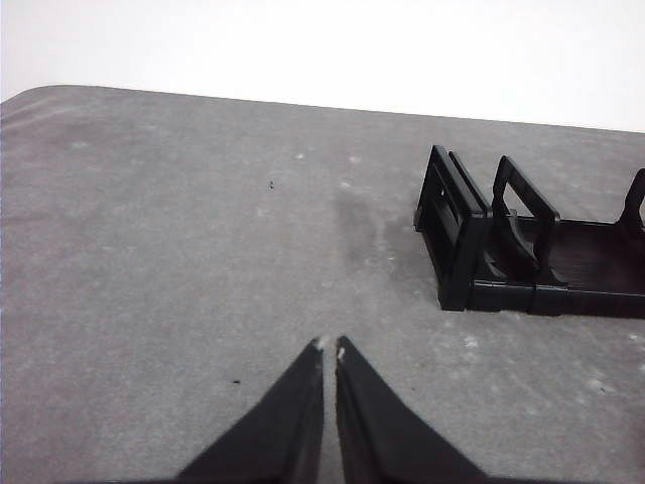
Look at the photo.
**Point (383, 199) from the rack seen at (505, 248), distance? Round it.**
13 cm

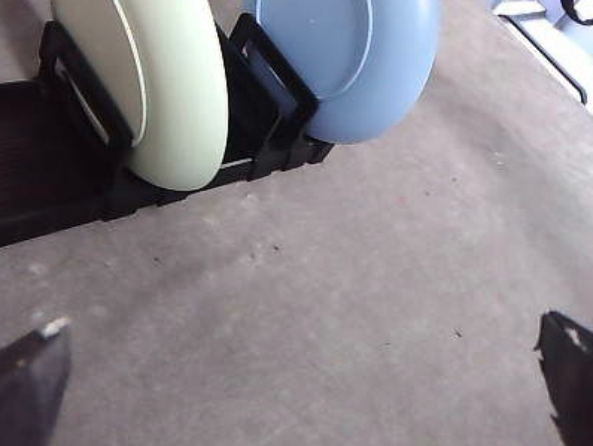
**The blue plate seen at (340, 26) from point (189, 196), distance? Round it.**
17 cm

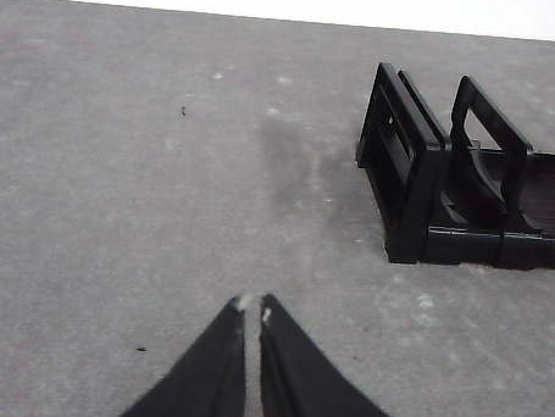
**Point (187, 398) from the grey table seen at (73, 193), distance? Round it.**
29 cm

